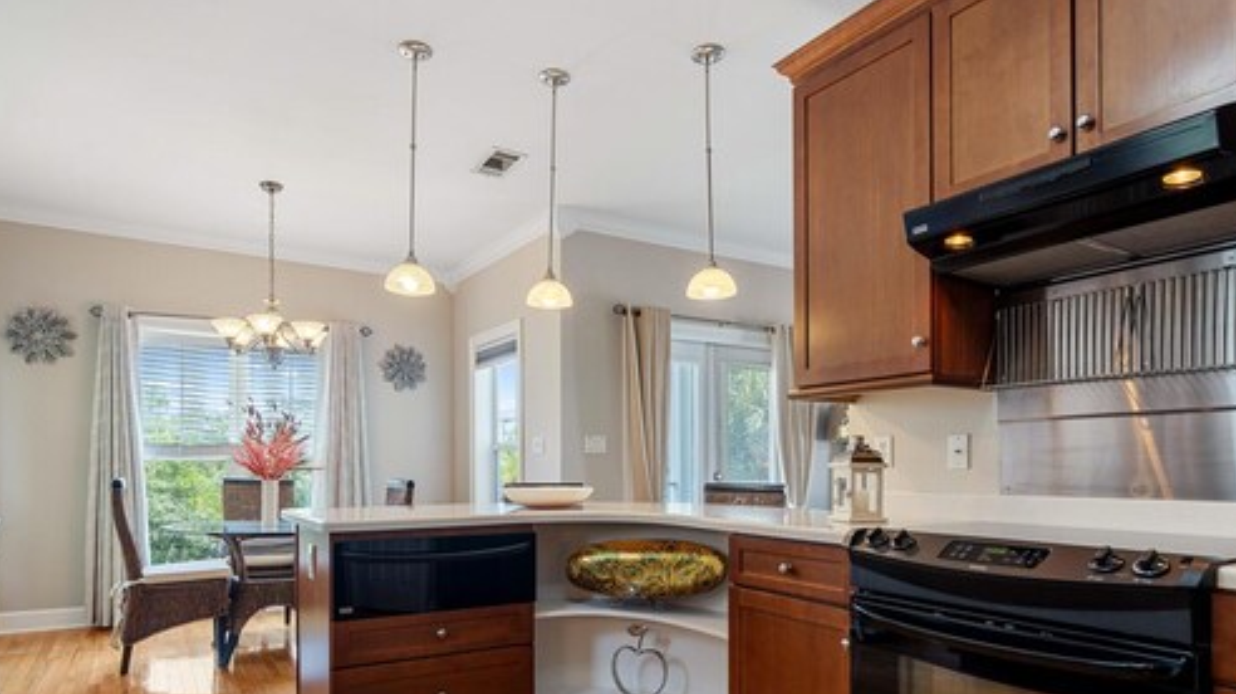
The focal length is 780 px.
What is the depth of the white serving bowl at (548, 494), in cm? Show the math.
Opposite edges: (502, 495), (592, 495)
Actual size ≈ 37.0 cm
Size in the image = 592 − 502 = 90 px
Depth = focal length × actual size ÷ size in the image = 780 × 37.0 ÷ 90 = 320.7 cm
